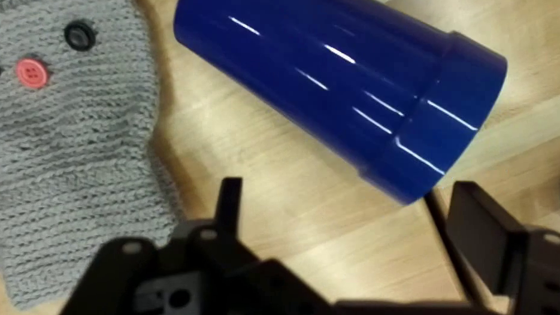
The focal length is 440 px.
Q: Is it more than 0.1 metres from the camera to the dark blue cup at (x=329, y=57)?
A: yep
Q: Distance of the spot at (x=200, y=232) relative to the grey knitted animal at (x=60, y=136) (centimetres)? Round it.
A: 20 centimetres
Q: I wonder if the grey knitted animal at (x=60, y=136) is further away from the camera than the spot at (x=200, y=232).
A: yep
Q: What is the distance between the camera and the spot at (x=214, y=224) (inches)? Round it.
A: 5 inches
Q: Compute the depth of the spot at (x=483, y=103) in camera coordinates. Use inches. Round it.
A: 7 inches
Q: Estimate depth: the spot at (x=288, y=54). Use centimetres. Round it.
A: 20 centimetres
